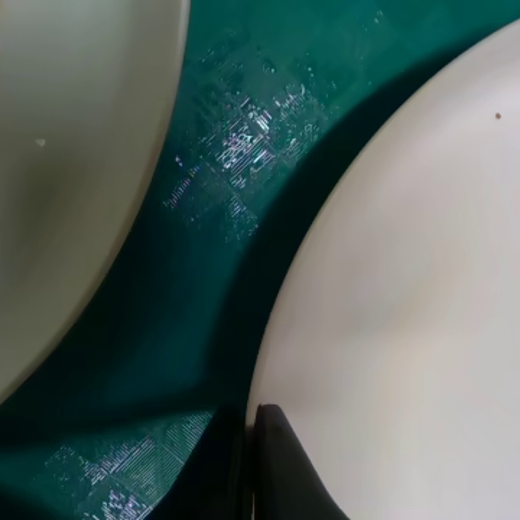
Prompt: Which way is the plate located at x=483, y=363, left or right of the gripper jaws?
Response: right

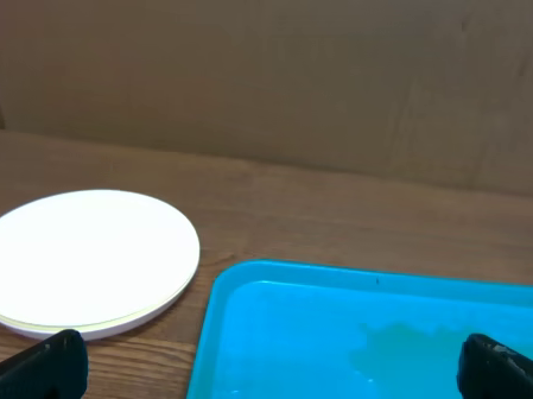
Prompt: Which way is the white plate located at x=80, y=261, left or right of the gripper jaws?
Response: left

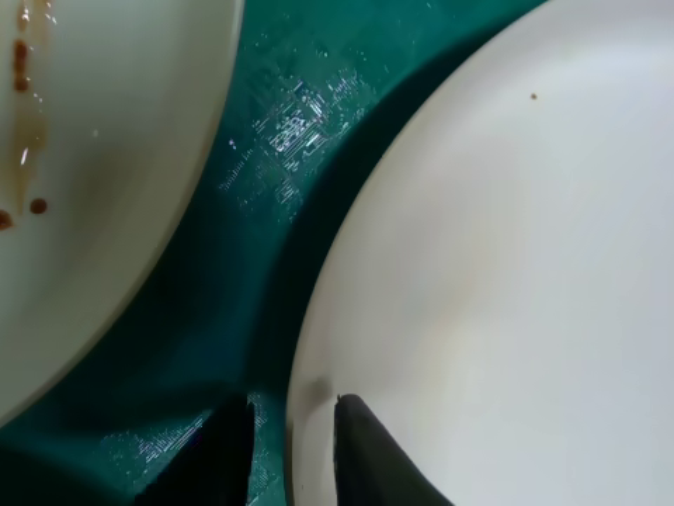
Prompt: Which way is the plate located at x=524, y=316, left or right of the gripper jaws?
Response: right

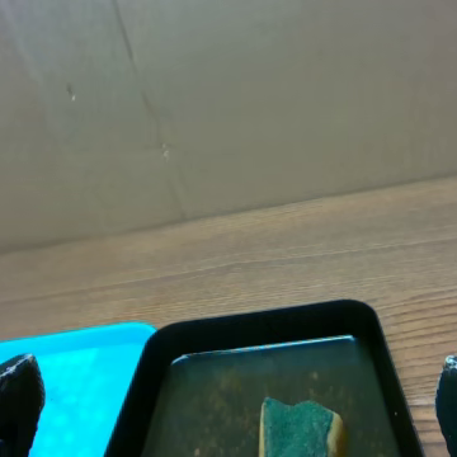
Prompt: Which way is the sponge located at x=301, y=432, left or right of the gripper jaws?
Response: right

